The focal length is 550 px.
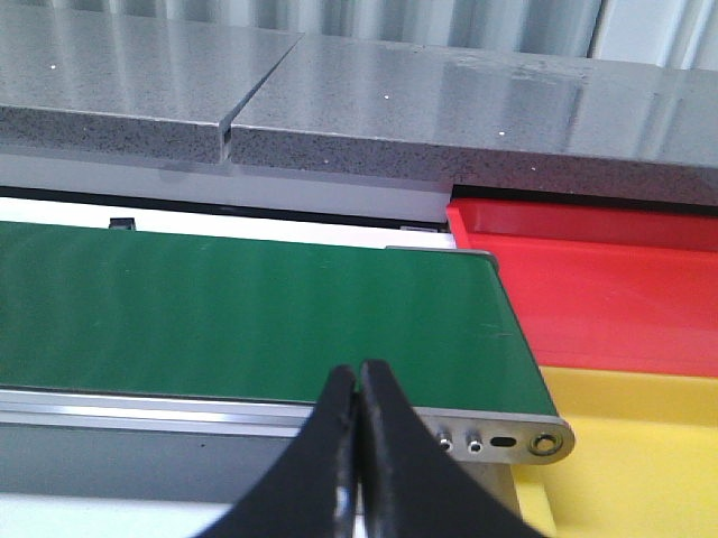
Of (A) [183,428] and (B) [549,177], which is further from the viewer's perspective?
(B) [549,177]

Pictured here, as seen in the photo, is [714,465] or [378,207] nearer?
[714,465]

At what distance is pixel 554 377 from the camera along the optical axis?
34.3cm

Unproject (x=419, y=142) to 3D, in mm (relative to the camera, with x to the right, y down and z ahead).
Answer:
(58, -104, 508)

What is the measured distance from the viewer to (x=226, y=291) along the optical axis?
0.32 m

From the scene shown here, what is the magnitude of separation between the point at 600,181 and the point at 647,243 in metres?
0.09

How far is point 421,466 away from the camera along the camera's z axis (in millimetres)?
76

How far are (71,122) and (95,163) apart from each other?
0.05 m

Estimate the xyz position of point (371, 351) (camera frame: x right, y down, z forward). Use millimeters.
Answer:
(8, 49, 285)

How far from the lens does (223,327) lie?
29.2 centimetres

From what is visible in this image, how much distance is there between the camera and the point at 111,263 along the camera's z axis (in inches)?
13.25

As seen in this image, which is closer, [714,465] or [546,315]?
[714,465]

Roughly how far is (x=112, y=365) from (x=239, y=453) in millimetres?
72

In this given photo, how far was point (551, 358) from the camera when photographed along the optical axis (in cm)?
35.1

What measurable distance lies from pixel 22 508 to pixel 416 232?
393 mm

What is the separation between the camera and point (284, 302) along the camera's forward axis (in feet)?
1.04

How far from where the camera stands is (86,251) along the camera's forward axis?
0.35 meters
